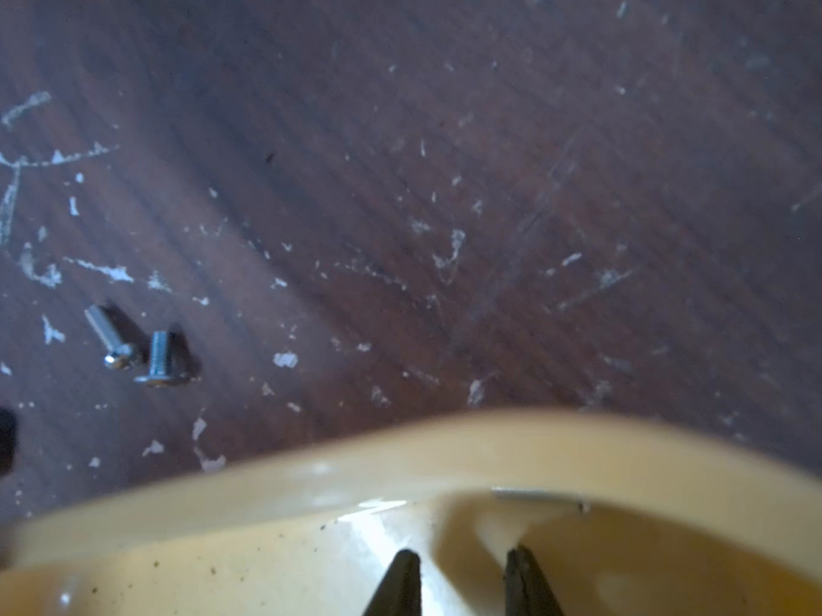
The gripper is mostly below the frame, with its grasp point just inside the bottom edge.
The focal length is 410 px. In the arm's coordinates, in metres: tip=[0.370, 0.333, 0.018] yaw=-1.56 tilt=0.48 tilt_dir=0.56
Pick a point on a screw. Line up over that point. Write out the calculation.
Screw: at (121, 357)
Going straight down, the gripper lands at: (462, 569)
Error right in the image ≈ -0.109 m
Error up in the image ≈ 0.045 m
Image right, in the arm's axes = (cos(yaw), sin(yaw)) = (cos(-1.56), sin(-1.56)) = (0.011, -1.000)
Image up, in the arm's axes = (-sin(yaw), cos(yaw)) = (1.000, 0.011)
Move = error right · image right + error up · image up = -0.109 · (0.011, -1.000) + 0.045 · (1.000, 0.011) = (0.044, 0.109) m
New position = tip + move = (0.370, 0.333) + (0.044, 0.109) = (0.414, 0.442) m
Length of the move = √(0.044² + 0.109²) = 0.118 m
Lined up before the move (within 0.02 m)? 0.118 ≥ 0.02, so no
